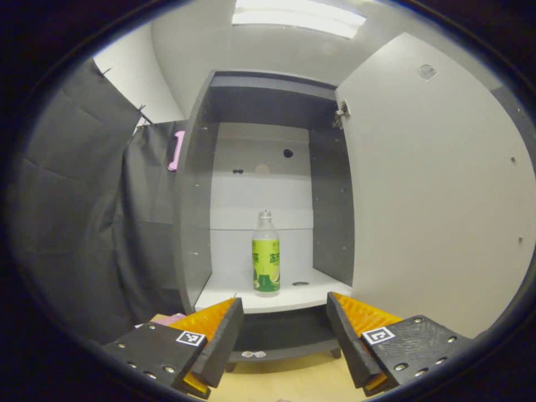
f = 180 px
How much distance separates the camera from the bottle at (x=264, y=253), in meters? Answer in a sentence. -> From the viewpoint of this photo, the bottle at (x=264, y=253) is 0.368 meters away.
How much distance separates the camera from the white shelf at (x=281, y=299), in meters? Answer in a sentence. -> From the viewpoint of this photo, the white shelf at (x=281, y=299) is 0.354 meters away.
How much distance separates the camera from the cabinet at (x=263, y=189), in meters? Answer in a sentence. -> From the viewpoint of this photo, the cabinet at (x=263, y=189) is 0.641 meters away.
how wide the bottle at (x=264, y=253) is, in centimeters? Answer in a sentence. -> To fit around the bottle at (x=264, y=253), the fingers should spread 6.0 centimeters.
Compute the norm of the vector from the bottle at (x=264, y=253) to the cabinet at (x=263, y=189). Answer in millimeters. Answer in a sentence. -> From the bottle at (x=264, y=253) to the cabinet at (x=263, y=189) it is 327 millimeters.
